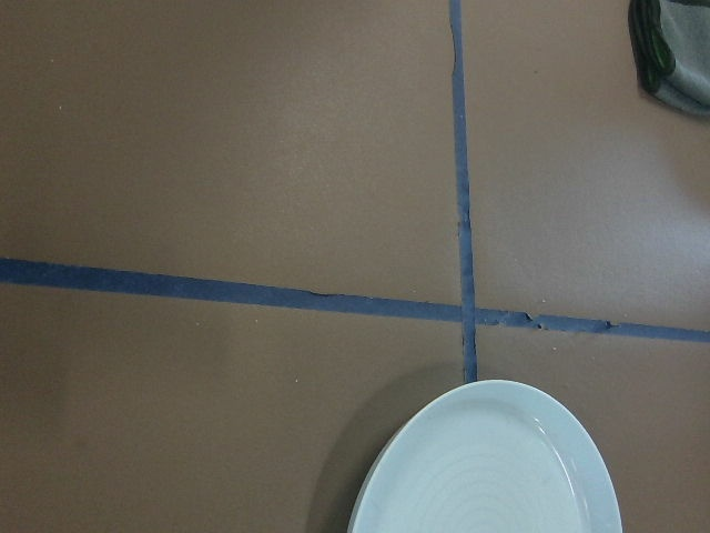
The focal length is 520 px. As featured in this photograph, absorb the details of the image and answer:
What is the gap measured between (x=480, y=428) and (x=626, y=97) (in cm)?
31.2

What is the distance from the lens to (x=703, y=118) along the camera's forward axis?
0.483m

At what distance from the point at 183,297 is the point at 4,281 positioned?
0.226 feet

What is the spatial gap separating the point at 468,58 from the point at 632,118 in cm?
17.4

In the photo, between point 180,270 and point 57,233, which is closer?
point 57,233

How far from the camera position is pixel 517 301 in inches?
13.00

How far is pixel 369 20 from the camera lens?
31.6 cm

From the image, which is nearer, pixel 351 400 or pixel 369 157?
pixel 351 400

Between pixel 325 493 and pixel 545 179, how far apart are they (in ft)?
0.831

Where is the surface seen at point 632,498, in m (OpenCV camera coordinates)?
(0.187, 0.154, 0.347)

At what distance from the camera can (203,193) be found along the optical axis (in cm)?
24.8

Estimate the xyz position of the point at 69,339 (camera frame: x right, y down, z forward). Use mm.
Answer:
(-117, 29, 211)

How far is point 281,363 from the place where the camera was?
25.1cm

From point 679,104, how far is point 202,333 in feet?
1.511

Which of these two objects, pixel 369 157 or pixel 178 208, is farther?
pixel 369 157

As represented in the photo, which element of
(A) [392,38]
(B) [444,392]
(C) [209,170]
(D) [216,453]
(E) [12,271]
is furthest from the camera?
(A) [392,38]

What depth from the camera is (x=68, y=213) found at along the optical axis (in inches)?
8.63

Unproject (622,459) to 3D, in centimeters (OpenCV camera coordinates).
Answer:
(18.1, 12.9, 34.9)

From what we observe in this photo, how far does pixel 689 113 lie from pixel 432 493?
0.423 meters

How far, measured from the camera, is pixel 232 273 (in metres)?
0.248

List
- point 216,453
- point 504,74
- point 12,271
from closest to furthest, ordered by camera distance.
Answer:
1. point 12,271
2. point 216,453
3. point 504,74

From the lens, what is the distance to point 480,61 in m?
0.355

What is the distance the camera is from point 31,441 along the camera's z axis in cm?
19.9
